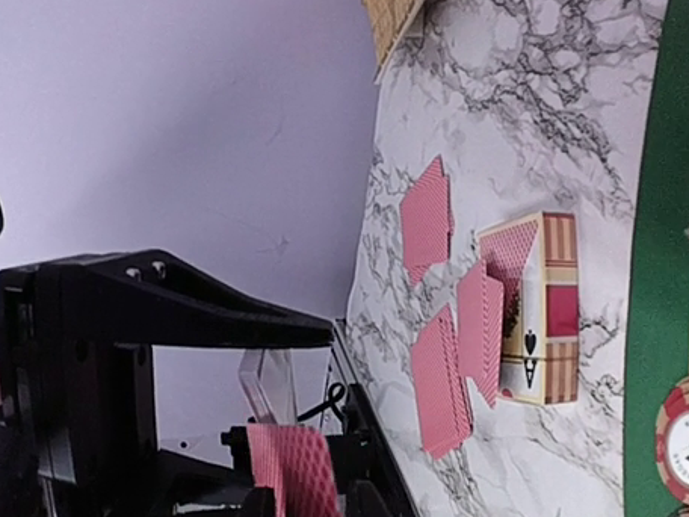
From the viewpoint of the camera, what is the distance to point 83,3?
460 mm

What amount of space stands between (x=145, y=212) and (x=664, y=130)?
0.531 m

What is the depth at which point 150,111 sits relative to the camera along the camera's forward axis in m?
0.525

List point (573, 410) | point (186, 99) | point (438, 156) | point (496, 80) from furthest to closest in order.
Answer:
point (186, 99) > point (438, 156) > point (496, 80) > point (573, 410)

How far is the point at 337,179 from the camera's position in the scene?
605 mm

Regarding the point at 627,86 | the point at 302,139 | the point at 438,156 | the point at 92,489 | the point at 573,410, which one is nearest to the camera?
the point at 92,489

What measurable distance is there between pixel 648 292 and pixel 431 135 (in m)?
0.254

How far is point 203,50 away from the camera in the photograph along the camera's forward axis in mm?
513

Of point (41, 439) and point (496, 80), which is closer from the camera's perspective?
point (41, 439)

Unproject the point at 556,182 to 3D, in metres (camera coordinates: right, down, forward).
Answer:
(0.109, -0.038, 0.251)

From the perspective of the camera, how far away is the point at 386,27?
446mm

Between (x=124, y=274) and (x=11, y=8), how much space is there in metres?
0.503

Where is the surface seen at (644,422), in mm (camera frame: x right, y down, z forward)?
(122, 66, 180)

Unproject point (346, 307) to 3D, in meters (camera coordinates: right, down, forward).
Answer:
(0.003, 0.064, 0.682)

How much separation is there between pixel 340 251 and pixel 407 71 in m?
0.254

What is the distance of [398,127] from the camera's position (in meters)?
0.483

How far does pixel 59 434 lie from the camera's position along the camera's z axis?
0.435ft

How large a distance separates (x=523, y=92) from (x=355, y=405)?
38.2 centimetres

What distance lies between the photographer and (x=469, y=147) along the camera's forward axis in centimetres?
34.7

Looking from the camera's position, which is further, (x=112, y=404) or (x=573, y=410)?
(x=573, y=410)

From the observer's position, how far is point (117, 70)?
498mm

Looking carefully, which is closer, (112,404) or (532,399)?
(112,404)

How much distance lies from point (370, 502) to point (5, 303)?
117 millimetres
